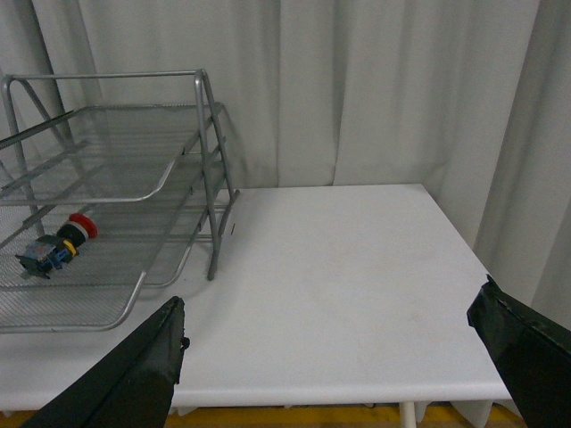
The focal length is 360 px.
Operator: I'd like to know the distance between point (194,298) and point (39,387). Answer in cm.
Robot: I'd say 18.7 cm.
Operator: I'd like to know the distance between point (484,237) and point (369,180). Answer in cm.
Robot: I'd say 27.1 cm.
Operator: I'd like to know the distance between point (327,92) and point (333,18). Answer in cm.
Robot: I'd say 11.7 cm.
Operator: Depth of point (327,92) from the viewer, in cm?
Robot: Close to 63.4 cm.
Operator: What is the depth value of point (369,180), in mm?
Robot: I'd say 735 mm.
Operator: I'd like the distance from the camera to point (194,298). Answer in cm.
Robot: I'd estimate 47.4 cm.
